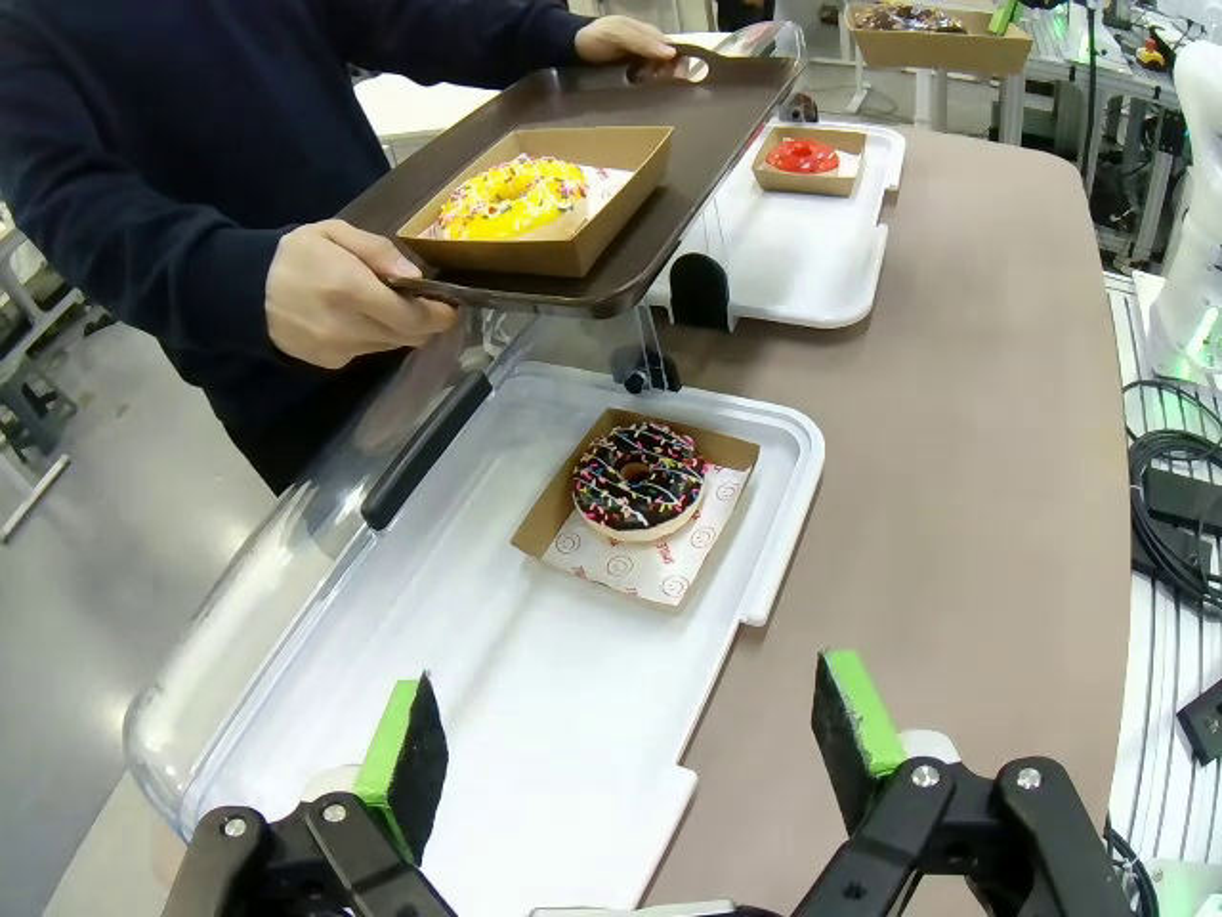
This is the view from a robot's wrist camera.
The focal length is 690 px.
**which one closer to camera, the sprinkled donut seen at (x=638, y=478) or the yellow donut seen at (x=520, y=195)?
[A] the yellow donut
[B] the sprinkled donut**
A

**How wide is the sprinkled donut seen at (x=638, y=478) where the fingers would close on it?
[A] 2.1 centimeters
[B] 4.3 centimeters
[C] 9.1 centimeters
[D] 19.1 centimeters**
C

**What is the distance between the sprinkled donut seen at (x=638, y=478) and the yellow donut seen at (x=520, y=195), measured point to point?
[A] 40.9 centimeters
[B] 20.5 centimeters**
B

